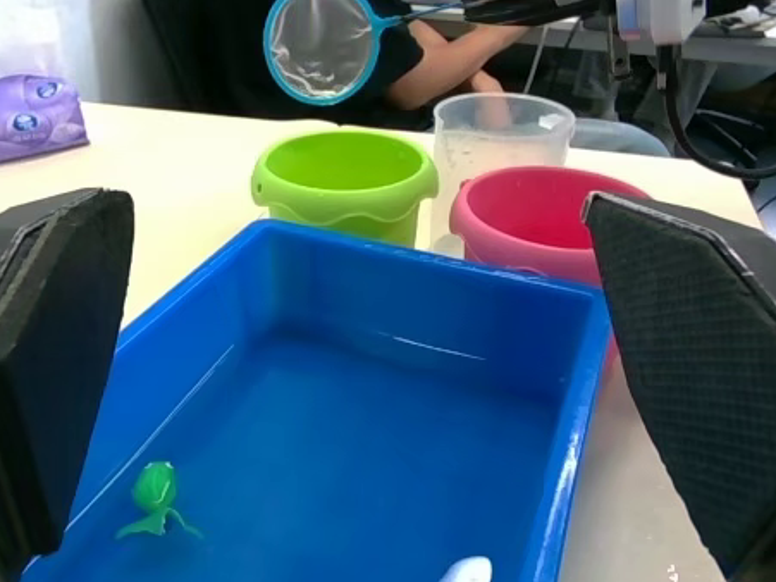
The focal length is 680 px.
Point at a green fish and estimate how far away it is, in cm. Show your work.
Location: (153, 489)
Edge pixels: (157, 462), (159, 534)
Apparent size = √((159 - 157)² + (534 - 462)²) = 72 px
Physical size ≈ 3.1 cm
Distance = focal length × physical size / apparent size = 680 × 3.1 / 72 = 29.3 cm
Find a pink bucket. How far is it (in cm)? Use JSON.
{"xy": [517, 214], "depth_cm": 42.3}
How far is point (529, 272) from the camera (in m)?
0.339
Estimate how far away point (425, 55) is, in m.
1.136
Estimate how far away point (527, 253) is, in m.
0.343
